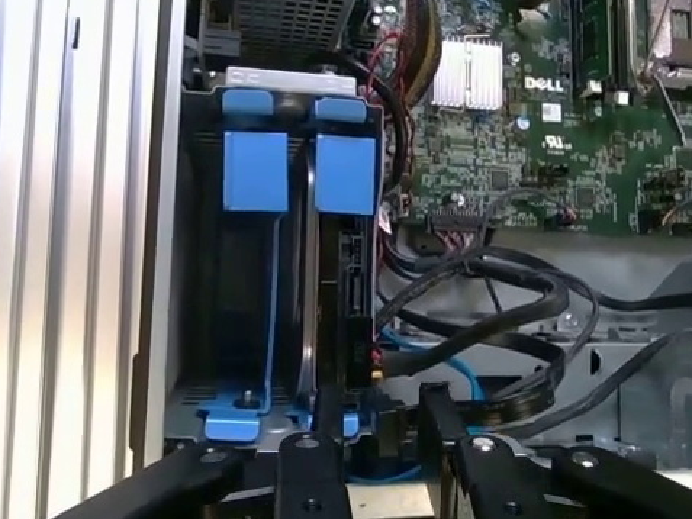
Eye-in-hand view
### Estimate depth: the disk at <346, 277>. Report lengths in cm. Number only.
19.3

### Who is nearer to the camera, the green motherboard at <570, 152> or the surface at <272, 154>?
surface at <272, 154>

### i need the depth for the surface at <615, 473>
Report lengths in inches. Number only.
4.0

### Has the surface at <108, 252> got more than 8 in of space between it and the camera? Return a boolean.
true

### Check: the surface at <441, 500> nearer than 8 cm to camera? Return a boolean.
false

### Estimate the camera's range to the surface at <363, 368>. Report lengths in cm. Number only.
19.0

